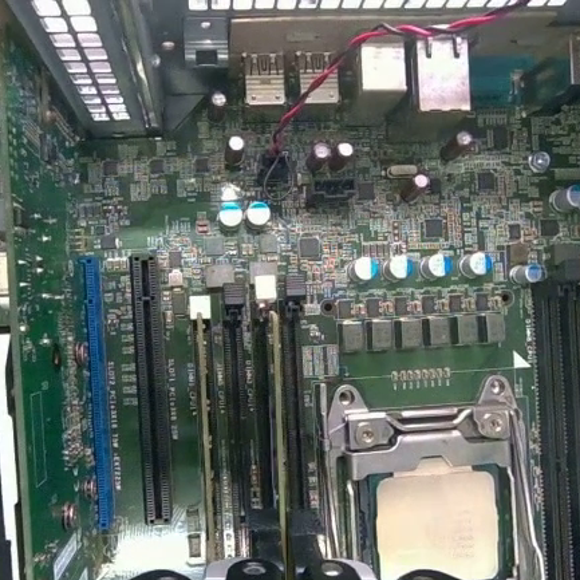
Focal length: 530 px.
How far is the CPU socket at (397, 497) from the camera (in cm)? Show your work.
Actual size: about 7.5 cm
Opposite edges: (323, 503), (530, 489)
Size in the image = sqrt((530 - 323)^2 + (503 - 489)^2) = 207 px
Depth = focal length * actual size / size in the image = 530 * 7.5 / 207 = 19.2 cm
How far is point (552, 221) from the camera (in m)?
0.193
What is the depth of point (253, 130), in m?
0.184
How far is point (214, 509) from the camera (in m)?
0.181
